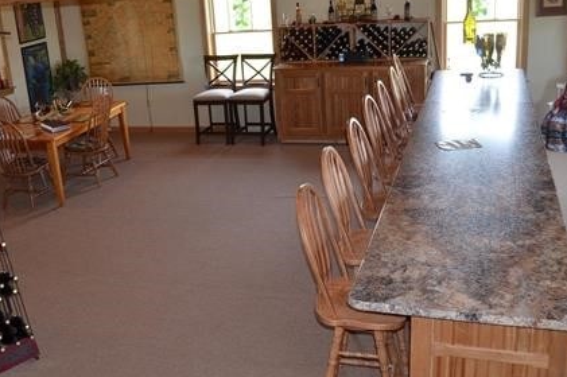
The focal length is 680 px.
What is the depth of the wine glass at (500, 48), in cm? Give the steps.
Opposite edges: (501, 32), (500, 67)
Actual size ≈ 27.2 cm
Size in the image = √((501 − 500)² + (67 − 32)²) = 35 px
Distance from the camera = focal length × actual size ÷ size in the image = 680 × 27.2 ÷ 35 = 528.5 cm
